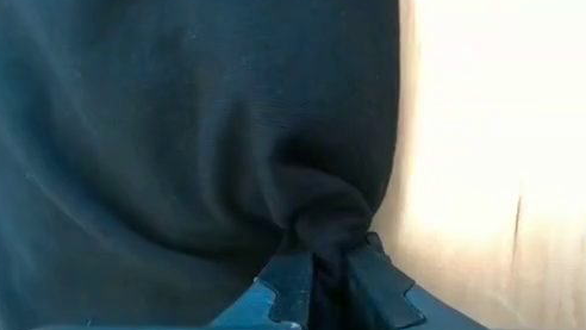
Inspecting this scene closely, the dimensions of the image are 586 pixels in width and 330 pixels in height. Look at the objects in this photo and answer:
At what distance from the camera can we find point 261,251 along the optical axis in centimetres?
11.6

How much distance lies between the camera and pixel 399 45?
100 mm

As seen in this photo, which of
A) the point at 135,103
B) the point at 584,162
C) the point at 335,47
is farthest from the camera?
the point at 135,103

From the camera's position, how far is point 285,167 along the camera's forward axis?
4.17 inches

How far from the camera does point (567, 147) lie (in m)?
0.080

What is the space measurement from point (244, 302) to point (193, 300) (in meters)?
0.068

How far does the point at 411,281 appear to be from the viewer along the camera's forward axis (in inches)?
2.91

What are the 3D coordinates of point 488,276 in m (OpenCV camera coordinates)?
(0.043, 0.025, 0.085)

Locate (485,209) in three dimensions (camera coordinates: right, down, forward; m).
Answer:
(0.042, 0.010, 0.086)

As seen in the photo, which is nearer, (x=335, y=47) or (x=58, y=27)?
(x=335, y=47)

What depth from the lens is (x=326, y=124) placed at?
0.105 meters

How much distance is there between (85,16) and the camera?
143 mm

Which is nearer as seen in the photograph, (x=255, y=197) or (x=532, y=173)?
(x=532, y=173)

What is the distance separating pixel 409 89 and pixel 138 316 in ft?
0.384

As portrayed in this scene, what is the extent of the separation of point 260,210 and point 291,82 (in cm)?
3.8

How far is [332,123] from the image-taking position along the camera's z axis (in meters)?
0.104

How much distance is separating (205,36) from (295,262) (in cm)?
8.0

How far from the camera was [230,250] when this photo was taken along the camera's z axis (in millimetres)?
120

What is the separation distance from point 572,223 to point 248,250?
8.1cm

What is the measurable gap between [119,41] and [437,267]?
0.419 feet

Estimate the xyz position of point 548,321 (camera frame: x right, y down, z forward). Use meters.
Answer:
(0.053, 0.032, 0.080)

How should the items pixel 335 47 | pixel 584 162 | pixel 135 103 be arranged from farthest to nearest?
1. pixel 135 103
2. pixel 335 47
3. pixel 584 162
